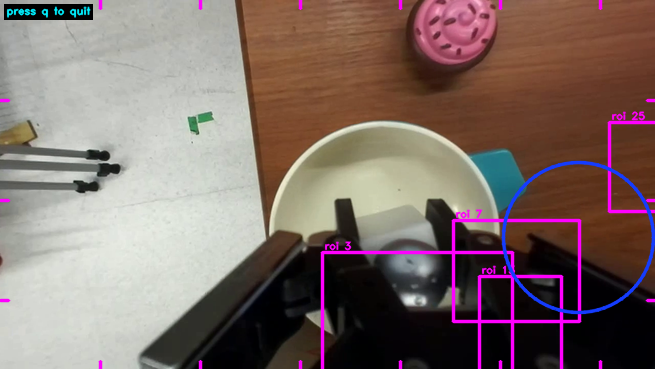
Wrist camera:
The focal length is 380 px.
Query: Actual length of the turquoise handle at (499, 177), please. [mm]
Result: 30 mm
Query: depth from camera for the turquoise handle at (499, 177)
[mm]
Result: 198 mm
